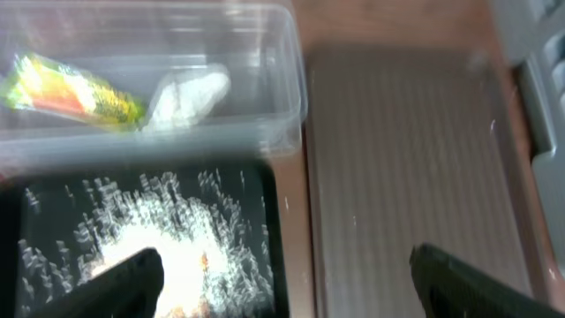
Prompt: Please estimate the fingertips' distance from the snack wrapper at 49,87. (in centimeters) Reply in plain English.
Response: Measured from the fingertips, the snack wrapper at 49,87 is 35.7 centimeters away.

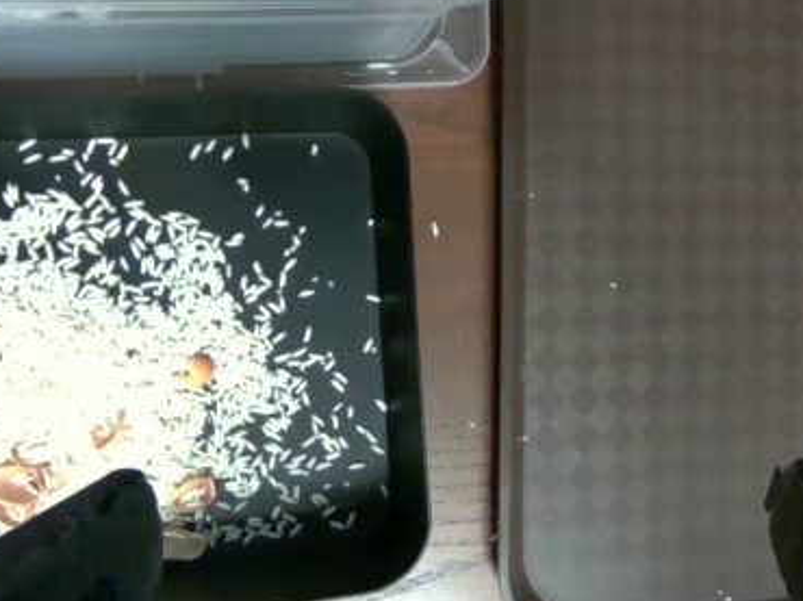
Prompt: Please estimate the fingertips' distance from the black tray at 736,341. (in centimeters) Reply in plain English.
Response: Measured from the fingertips, the black tray at 736,341 is 27.4 centimeters away.

